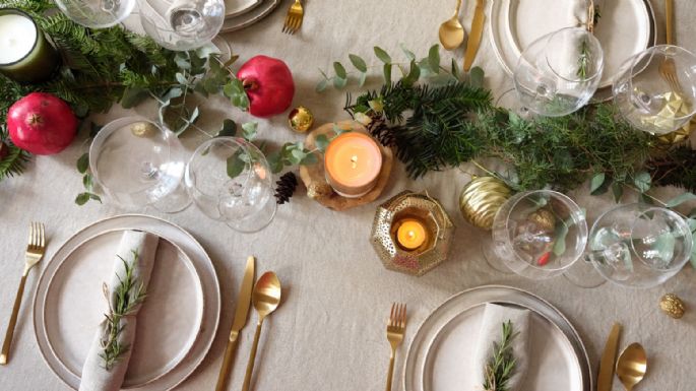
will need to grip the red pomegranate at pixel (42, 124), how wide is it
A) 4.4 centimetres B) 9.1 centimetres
B
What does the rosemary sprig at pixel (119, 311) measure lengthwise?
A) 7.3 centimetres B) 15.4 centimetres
B
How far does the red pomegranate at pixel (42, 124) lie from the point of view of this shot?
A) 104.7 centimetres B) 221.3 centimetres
A
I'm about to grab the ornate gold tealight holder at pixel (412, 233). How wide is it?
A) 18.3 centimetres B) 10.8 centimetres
B
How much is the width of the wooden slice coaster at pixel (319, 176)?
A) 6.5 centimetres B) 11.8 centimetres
B
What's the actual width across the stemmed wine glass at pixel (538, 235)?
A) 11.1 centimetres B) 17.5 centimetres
A
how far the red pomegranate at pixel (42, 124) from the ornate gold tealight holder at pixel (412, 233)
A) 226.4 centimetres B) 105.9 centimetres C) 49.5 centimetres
C
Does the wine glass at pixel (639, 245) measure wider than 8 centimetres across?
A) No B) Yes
B
